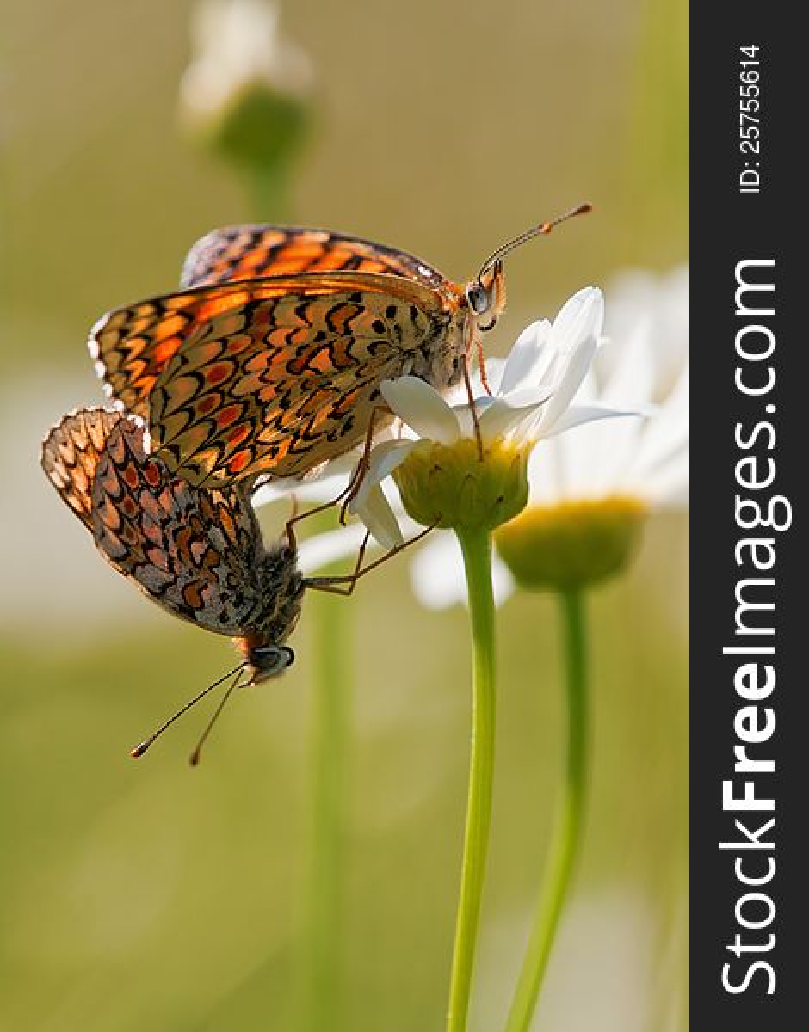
Compute the depth of the white daisy flower seen at (594, 458) in camera coordinates. Reply in plain English.
The image puts the white daisy flower seen at (594, 458) at a depth of 18.5 cm.
Checking: how far is the pair of mating butterflies seen at (253, 406) from my camera right now? Reply in plain English.
The estimated depth of the pair of mating butterflies seen at (253, 406) from the camera is 16.1 cm.
depth of pixel (537, 552)
Reply in plain English.
Pixel (537, 552) is at a depth of 17.8 cm.
